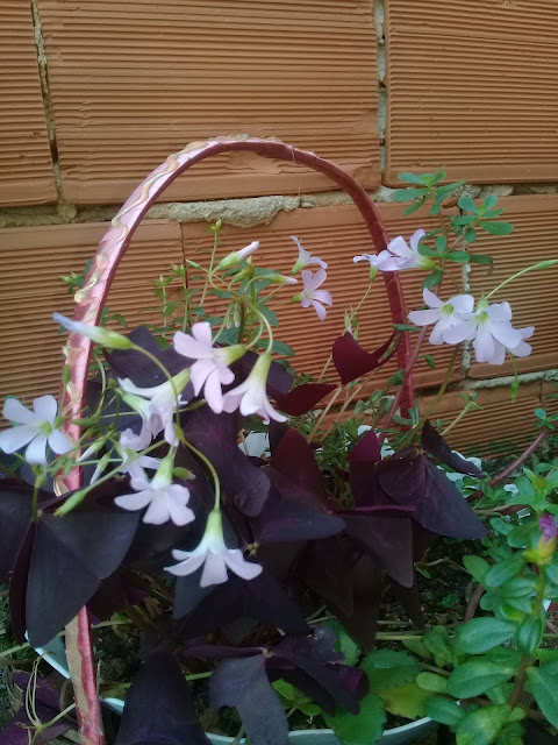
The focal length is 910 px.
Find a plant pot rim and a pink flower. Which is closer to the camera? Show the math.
Plant pot rim: pixel (297, 735), depth ≈ 34.4 cm
Pink flower: pixel (214, 557), depth ≈ 29.8 cm
Depths: 29.8 < 34.4
Answer: pink flower
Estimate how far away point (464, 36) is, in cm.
66.8
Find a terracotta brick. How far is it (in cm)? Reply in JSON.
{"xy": [341, 278], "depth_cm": 65.5}
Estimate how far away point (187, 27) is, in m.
0.567
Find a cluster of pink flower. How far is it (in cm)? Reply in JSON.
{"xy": [455, 309], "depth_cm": 35.9}
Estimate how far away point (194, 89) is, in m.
0.577
